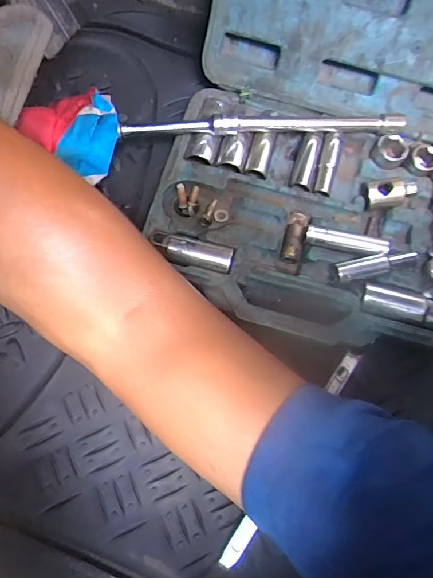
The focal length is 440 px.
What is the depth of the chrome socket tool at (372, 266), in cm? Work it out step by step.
Edges: (336, 274), (420, 255)
Actual size parallel to the image plane: about 6.5 cm
Apparent size = sqrt((420 - 336)^2 + (274 - 255)^2) = 86 px
Distance from the camera = focal length * actual size / apparent size = 440 * 6.5 / 86 = 33.3 cm
